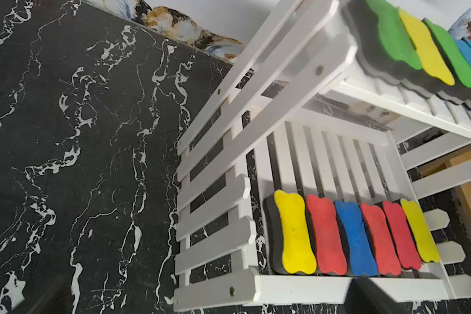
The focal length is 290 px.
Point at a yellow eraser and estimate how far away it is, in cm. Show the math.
Position in the image: (429, 54)
Opposite edges: (406, 12), (443, 82)
Span in pixels = √((443 - 406)² + (82 - 12)²) = 79 px
Real span ≈ 6.1 cm
Depth = focal length × real span / span in pixels = 290 × 6.1 / 79 = 22.4 cm
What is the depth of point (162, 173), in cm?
40.8
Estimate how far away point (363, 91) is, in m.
0.183
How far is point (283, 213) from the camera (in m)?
0.271
